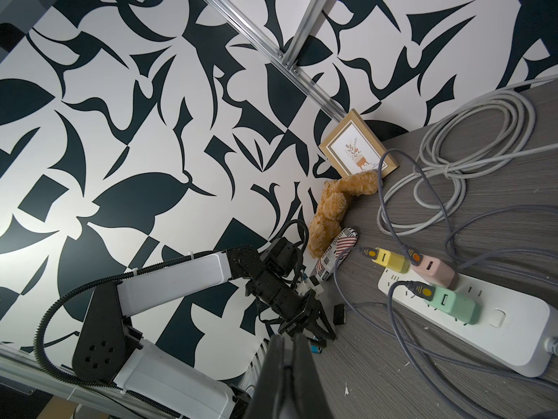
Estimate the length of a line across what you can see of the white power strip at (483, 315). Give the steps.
Real size ≈ 7.4 cm
Edges: (468, 342), (500, 286)
Apparent size = √((500 - 468)² + (342 - 286)²) = 64 px
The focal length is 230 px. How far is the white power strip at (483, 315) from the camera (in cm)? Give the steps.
Distance = focal length · real size / apparent size = 230 · 7.4 / 64 = 26.6 cm
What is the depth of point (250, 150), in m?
0.736
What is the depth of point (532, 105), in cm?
39.6
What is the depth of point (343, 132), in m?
0.671
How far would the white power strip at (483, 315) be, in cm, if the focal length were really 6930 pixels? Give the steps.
Distance = focal length · real size / apparent size = 6930 · 7.4 / 64 = 801.3 cm
